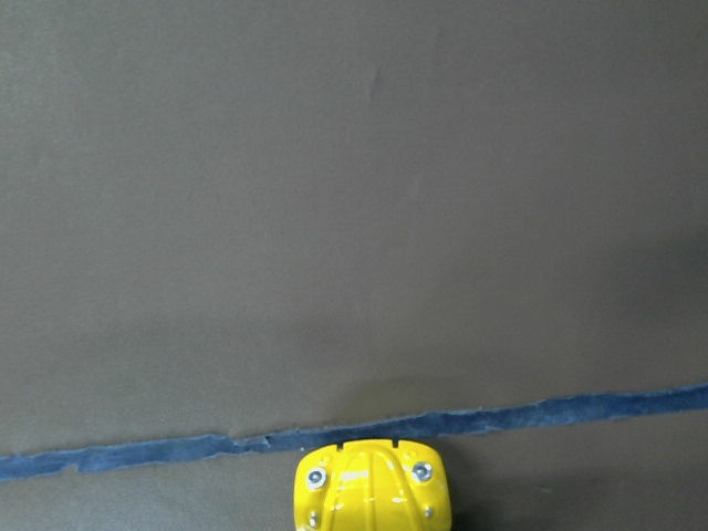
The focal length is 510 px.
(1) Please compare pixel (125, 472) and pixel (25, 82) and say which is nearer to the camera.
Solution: pixel (25, 82)
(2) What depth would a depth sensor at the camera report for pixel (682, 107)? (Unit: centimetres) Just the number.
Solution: 14.1
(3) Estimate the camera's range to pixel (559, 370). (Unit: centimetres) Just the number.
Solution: 16.1
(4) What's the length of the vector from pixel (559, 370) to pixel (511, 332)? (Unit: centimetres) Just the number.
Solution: 2.0
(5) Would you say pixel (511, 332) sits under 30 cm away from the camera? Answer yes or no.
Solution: Yes.
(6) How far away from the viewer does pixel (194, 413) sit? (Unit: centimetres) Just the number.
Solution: 17.0
